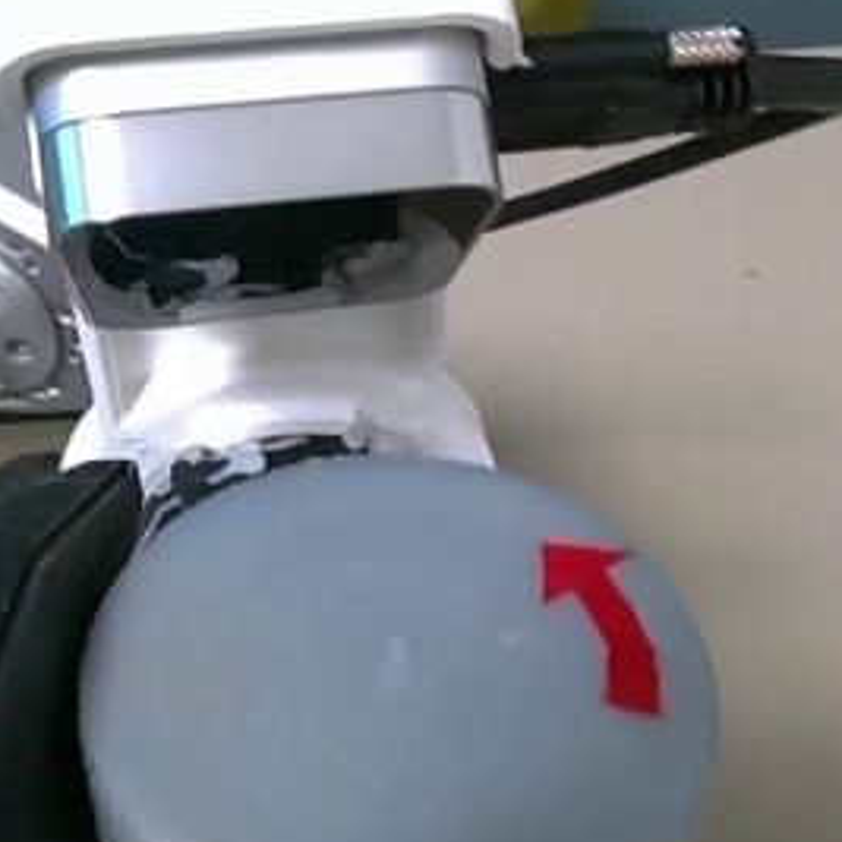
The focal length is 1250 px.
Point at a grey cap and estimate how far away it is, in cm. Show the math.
Position in the image: (398, 704)
Endpoints: (82, 677), (704, 783)
Size in pixels = √((704 - 82)² + (783 - 677)²) = 631 px
True size ≈ 4.7 cm
Depth = focal length · true size / size in pixels = 1250 · 4.7 / 631 = 9.3 cm
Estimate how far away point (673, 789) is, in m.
0.085
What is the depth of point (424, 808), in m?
0.083
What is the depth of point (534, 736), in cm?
8.7
